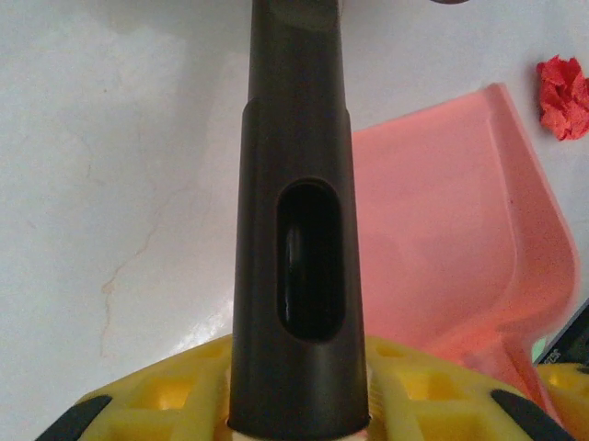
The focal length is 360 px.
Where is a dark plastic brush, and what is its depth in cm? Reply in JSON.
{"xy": [295, 184], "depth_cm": 7.0}
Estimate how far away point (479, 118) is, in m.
0.20
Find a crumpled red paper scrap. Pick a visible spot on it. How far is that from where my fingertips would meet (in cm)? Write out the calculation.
Where the fingertips would meet: pixel (301, 354), depth: about 9.4 cm
Crumpled red paper scrap: pixel (562, 96), depth: about 20.5 cm
Forward = object depth - fingertip depth = 20.5 - 9.4 = 11.1 cm
Right of the fingertips: about 15.2 cm
Down from the fingertips: about -10.6 cm
Distance = sqrt(forward^2 + right^2 + down^2) = sqrt(11.1^2 + 15.2^2 + (-10.6)^2) = 21.6 cm
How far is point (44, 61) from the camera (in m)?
0.12
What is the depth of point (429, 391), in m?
0.07
